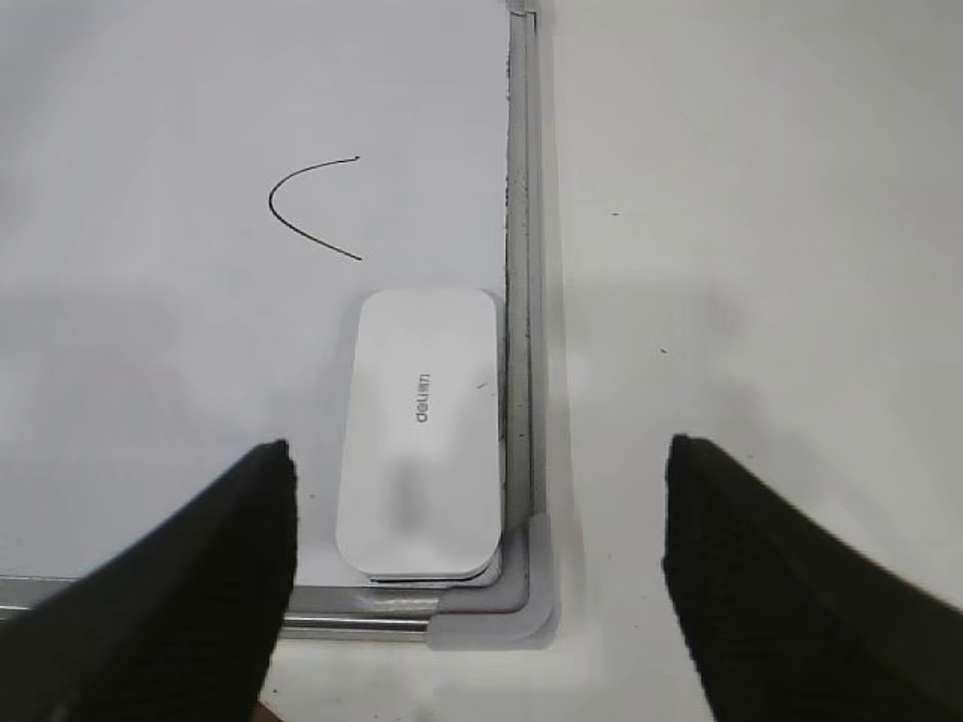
narrower than 10 cm, the eraser @ (x=423, y=429)? Write 1 for yes and 0 for no.
Answer: 1
Tell me how far into the scene the eraser @ (x=423, y=429) sits, measured from the camera. In cm, please. Number only.
Answer: 29
